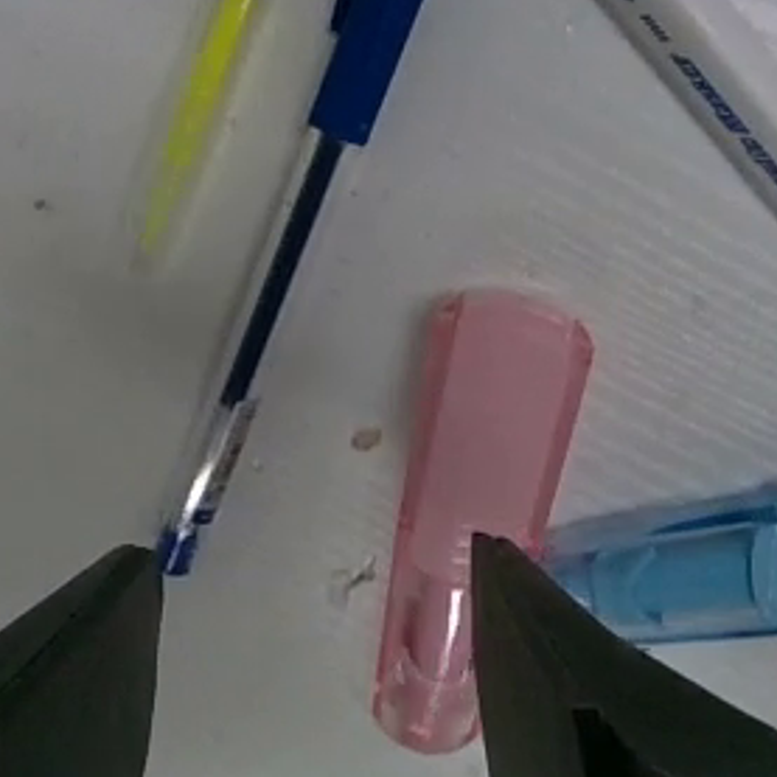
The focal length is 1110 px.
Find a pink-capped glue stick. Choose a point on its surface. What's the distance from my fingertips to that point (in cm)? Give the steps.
Where the fingertips would meet: pixel (314, 564), depth ≈ 14.9 cm
Pink-capped glue stick: pixel (506, 363), depth ≈ 18.0 cm
Forward = object depth − fingertip depth = 18.0 − 14.9 = 3.1 cm
Right of the fingertips ≈ 3.0 cm
Down from the fingertips ≈ -2.9 cm
Total distance = √(forward² + right² + down²) = √(3.1² + 3.0² + (-2.9)²) = 5.2 cm
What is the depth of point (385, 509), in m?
0.20
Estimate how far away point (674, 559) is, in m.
0.19
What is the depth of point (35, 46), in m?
0.19
